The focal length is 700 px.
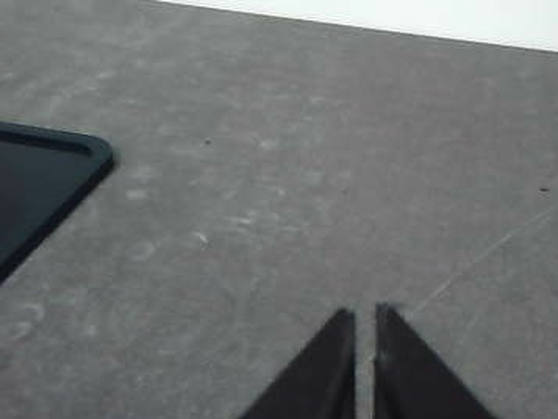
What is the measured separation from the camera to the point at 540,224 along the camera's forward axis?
1.345 ft

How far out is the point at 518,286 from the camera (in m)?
0.359

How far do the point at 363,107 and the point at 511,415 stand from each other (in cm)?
30.3

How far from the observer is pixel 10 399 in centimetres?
29.7

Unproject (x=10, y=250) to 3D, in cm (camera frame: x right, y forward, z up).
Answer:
(-12.8, 36.3, -1.9)

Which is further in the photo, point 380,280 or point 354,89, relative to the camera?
point 354,89

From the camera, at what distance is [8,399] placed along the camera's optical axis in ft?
0.974

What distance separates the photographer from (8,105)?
0.519 metres

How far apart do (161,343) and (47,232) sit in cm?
10.6

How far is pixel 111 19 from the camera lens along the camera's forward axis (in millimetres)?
687

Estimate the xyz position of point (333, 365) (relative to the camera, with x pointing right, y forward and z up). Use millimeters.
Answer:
(8, 102, -22)

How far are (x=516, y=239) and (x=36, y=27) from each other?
0.473m

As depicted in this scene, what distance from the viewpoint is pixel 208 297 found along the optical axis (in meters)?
0.350

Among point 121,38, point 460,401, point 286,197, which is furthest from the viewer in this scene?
point 121,38

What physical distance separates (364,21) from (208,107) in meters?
0.252

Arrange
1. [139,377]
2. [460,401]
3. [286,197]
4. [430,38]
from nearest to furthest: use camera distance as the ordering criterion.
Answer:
[460,401] → [139,377] → [286,197] → [430,38]

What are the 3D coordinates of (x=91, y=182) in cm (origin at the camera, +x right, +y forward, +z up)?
(-10.8, 42.6, 1.6)

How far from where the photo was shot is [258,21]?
707mm

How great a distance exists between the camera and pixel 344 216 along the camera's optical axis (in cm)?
41.2

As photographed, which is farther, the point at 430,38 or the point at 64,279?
the point at 430,38

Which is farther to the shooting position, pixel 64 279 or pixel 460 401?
pixel 64 279

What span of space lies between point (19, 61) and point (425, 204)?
353 millimetres

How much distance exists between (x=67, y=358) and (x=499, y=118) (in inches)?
14.38
